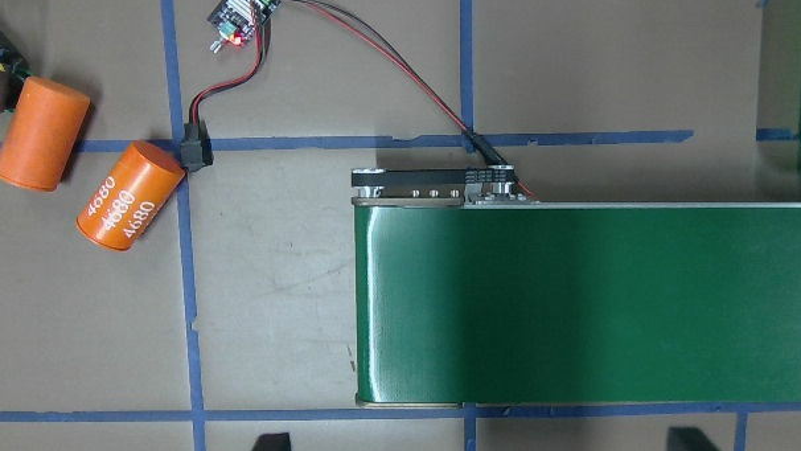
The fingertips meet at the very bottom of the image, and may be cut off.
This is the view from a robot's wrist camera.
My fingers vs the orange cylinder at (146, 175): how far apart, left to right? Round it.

It comes to 23 centimetres left.

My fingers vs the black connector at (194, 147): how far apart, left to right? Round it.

It comes to 20 centimetres left.

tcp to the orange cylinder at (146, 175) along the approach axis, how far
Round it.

32 centimetres forward.

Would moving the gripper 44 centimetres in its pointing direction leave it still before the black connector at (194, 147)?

no

